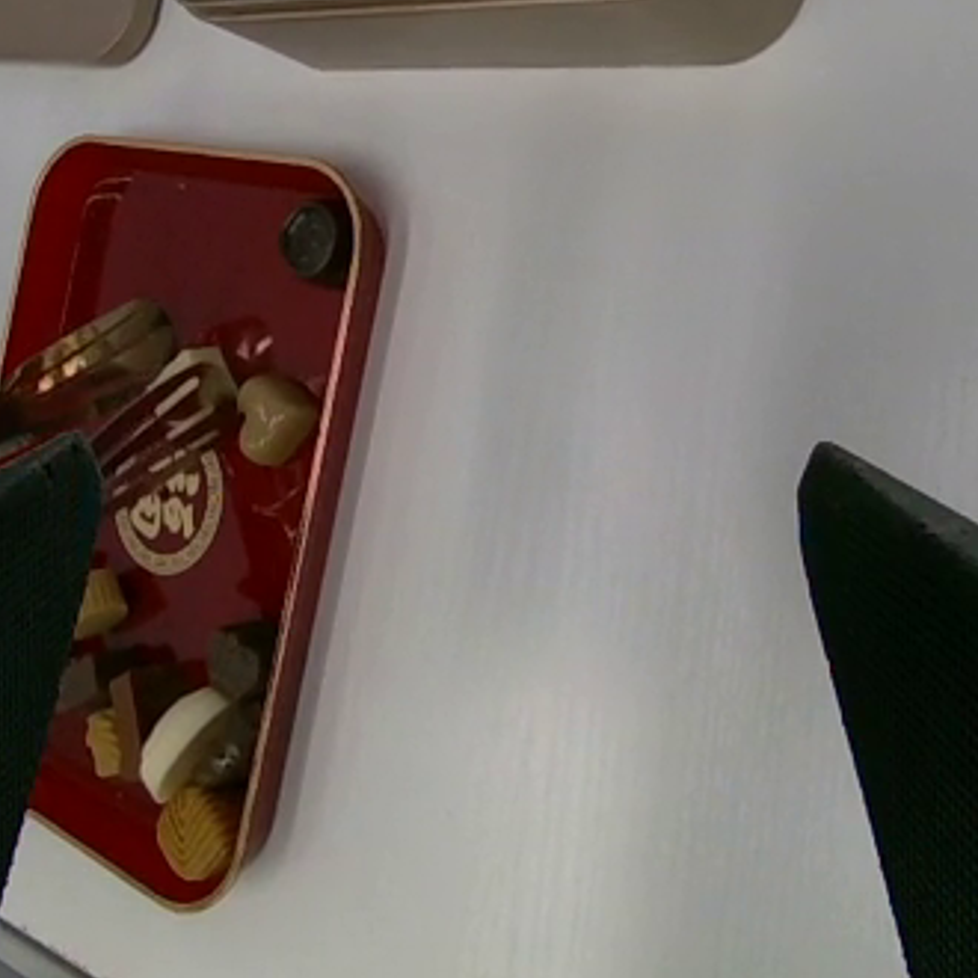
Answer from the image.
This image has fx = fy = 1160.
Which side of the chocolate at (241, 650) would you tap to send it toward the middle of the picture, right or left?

left

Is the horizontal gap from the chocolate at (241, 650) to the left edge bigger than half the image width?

no

